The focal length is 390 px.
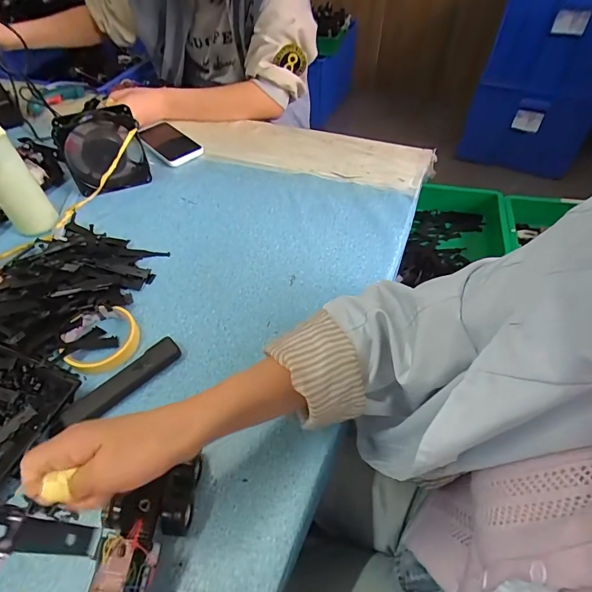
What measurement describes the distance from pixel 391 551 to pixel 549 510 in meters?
0.306

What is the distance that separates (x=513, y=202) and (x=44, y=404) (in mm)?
1135

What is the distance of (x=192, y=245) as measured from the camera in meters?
0.579

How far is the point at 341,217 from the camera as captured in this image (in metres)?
0.613

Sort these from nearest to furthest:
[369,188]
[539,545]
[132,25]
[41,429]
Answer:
[539,545] → [41,429] → [369,188] → [132,25]

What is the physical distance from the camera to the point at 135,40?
960 millimetres

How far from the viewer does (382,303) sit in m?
0.378

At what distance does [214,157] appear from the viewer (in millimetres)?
728

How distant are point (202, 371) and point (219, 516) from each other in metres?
0.152

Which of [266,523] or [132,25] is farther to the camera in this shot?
[132,25]

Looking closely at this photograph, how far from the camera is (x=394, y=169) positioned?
0.690 meters

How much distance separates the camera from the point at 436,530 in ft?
1.239

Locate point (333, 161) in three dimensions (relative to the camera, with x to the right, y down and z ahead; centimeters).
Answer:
(6.4, -23.3, 70.2)

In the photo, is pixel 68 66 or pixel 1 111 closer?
pixel 1 111

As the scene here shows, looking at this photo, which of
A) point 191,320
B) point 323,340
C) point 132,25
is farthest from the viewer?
point 132,25

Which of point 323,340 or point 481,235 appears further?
point 481,235

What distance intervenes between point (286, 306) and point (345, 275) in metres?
0.093

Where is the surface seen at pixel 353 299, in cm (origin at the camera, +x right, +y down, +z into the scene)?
(5.4, 0.3, 37.5)

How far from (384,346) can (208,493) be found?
0.211 meters

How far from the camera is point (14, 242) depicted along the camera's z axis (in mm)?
600

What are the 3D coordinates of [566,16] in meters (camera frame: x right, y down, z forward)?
(0.962, -0.994, 1.502)

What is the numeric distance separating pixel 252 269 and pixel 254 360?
0.148 metres

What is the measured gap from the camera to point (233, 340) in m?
0.466
